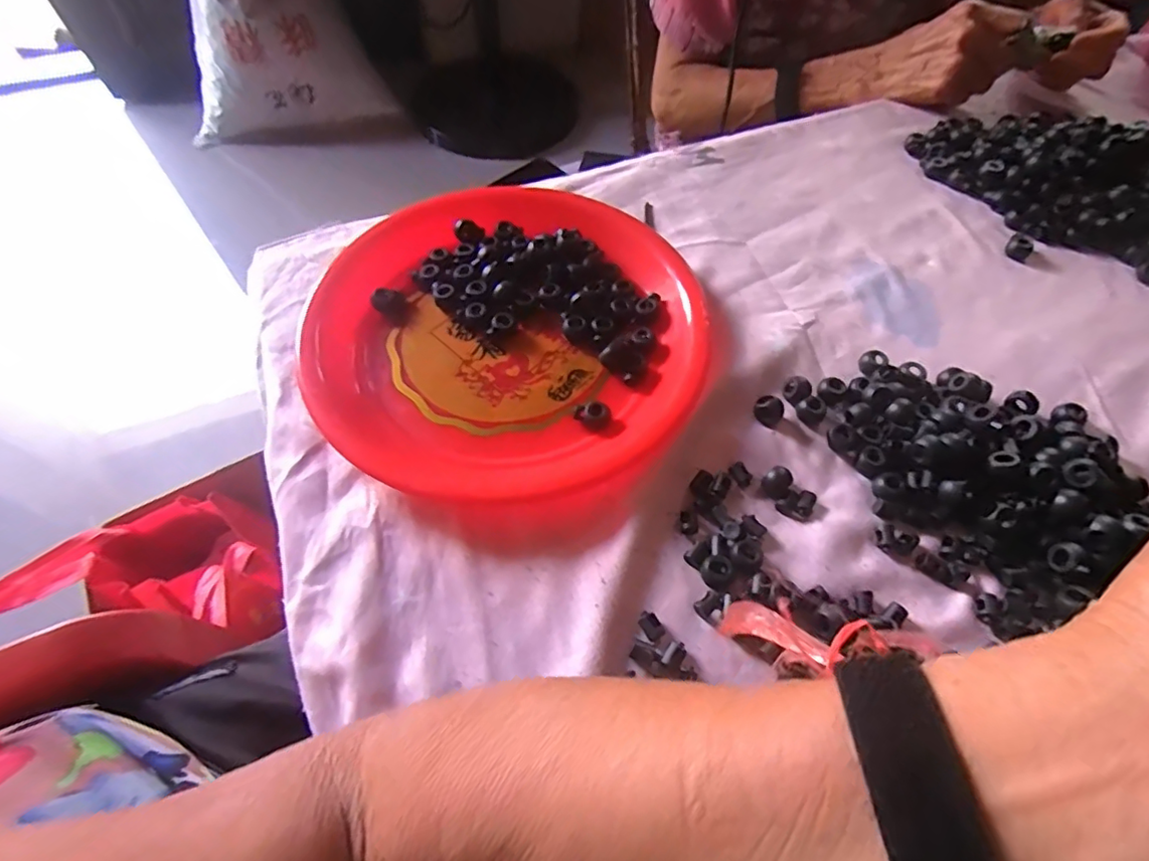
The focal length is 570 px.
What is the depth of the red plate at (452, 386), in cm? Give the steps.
Edges: (298, 345), (711, 345)
Real size ≈ 27.4 cm
Size in the image = 711 - 298 = 413 px
Distance = focal length * real size / size in the image = 570 * 27.4 / 413 = 37.8 cm
